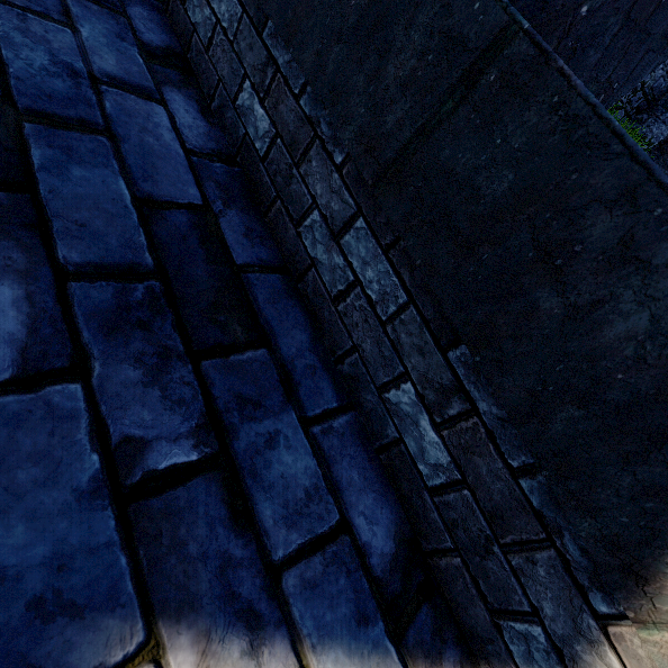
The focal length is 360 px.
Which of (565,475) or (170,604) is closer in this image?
(170,604)

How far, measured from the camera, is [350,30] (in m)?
1.21

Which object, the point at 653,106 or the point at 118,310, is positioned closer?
the point at 118,310

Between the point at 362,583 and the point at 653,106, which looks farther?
the point at 653,106

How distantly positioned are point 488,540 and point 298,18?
1898 millimetres

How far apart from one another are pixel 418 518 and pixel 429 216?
3.28ft

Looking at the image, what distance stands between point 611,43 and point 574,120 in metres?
1.10

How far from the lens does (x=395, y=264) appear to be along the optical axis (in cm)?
119

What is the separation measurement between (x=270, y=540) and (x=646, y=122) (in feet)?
89.9

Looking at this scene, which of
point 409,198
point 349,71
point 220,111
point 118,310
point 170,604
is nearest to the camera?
point 170,604

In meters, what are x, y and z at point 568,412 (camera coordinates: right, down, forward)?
(0.57, 0.19, 0.88)

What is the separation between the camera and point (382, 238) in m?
1.22

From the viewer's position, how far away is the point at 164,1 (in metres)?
2.08

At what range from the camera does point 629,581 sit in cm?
83

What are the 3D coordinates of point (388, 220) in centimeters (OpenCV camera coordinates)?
(18, -37, 119)

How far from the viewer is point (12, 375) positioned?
82 cm

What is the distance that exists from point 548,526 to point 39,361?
1364 mm

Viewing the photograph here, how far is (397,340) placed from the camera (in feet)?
4.00

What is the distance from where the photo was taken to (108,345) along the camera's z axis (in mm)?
963

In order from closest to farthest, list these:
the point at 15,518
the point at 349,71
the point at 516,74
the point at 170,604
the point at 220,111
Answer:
the point at 15,518
the point at 170,604
the point at 516,74
the point at 349,71
the point at 220,111

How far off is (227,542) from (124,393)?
0.47 metres

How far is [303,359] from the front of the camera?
1.34 metres

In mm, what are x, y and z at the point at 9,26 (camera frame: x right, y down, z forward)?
(-1197, -1131, 1328)
